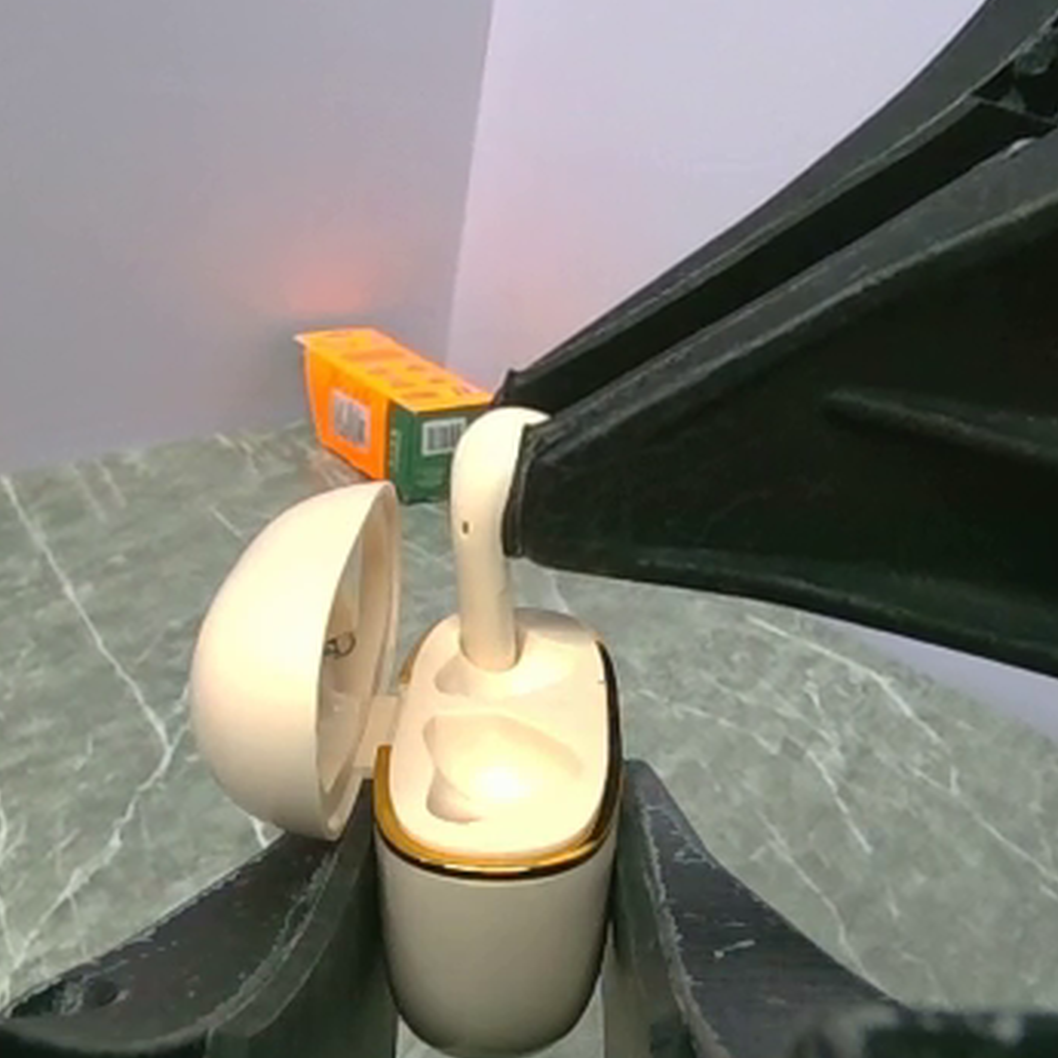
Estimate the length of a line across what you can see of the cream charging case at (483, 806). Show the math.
True size ~ 5.1 cm
Opposite edges: (267, 530), (600, 955)
Apparent size = sqrt((600 - 267)**2 + (955 - 530)**2) = 540 px
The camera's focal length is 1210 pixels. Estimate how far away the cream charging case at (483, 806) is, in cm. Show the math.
Depth = focal length * true size / apparent size = 1210 * 5.1 / 540 = 11.4 cm
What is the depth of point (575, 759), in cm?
11.6
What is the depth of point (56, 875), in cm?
47.8
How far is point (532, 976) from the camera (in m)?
0.109
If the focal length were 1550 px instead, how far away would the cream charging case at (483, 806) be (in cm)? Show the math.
Depth = focal length * true size / apparent size = 1550 * 5.1 / 540 = 14.6 cm
